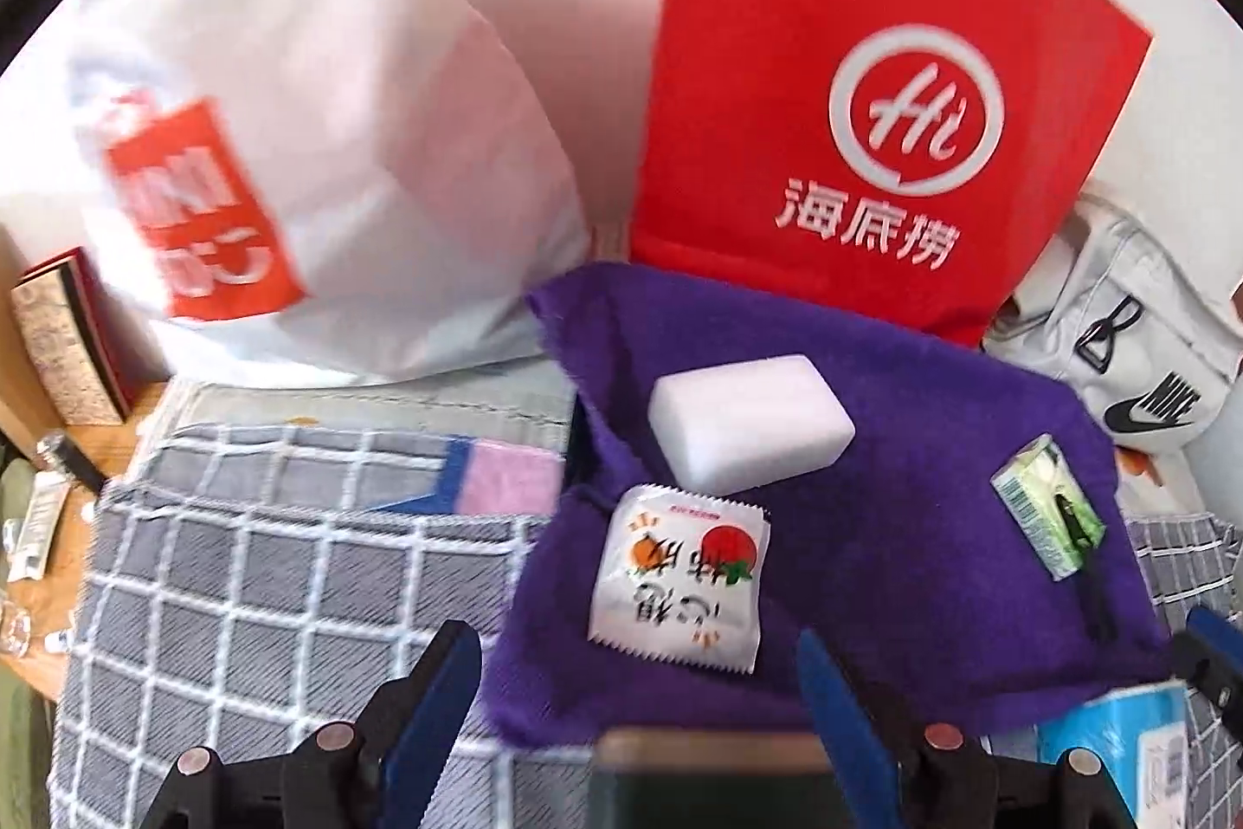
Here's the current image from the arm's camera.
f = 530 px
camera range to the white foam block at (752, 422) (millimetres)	215
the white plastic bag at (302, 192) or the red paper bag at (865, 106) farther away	red paper bag
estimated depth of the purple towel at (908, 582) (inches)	8.7
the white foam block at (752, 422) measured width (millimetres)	55
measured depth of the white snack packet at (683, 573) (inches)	7.4
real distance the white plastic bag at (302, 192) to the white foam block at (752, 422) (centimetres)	18.6
